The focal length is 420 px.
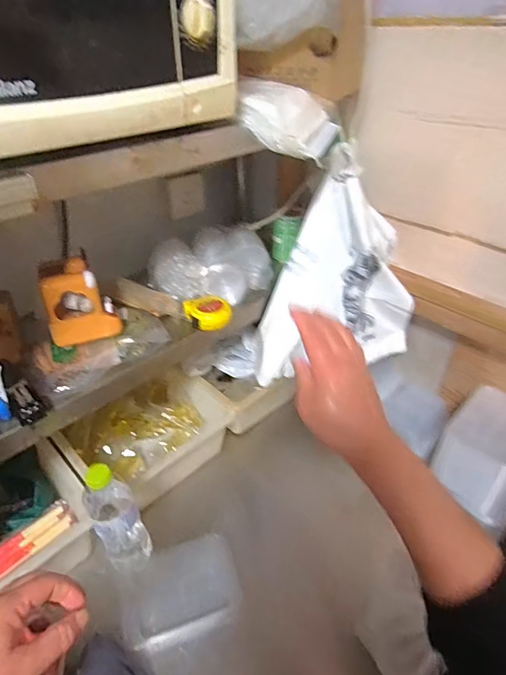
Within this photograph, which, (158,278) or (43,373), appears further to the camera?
(158,278)

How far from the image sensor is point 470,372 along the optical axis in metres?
0.87

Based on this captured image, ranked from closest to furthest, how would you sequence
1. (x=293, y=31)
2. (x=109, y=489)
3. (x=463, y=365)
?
1. (x=293, y=31)
2. (x=109, y=489)
3. (x=463, y=365)

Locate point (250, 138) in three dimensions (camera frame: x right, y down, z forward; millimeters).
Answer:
(-3, -276, 582)

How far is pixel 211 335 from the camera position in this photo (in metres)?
0.70

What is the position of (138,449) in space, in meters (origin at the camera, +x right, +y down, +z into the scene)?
(-0.228, 0.225, 0.841)

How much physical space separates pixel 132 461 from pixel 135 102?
63.4 centimetres

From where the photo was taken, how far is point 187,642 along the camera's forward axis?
584mm

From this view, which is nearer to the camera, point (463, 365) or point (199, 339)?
point (199, 339)

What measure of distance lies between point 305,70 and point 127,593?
820 mm

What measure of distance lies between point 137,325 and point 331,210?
38.4cm

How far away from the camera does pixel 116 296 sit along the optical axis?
70.0 cm

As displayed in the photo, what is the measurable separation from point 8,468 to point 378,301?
71.5cm

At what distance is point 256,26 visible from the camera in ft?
1.82

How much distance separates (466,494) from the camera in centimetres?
72.4

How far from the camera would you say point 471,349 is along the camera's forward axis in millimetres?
872

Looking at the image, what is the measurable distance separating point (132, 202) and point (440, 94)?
0.58 metres

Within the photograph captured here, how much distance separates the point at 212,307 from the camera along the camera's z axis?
68.6 centimetres

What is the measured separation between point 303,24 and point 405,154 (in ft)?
0.86

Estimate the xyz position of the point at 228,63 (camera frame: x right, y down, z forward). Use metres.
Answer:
(-0.029, -0.317, 0.486)

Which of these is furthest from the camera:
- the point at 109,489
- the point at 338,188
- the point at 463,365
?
the point at 463,365

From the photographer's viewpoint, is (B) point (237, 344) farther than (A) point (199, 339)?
Yes

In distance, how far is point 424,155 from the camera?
684 millimetres
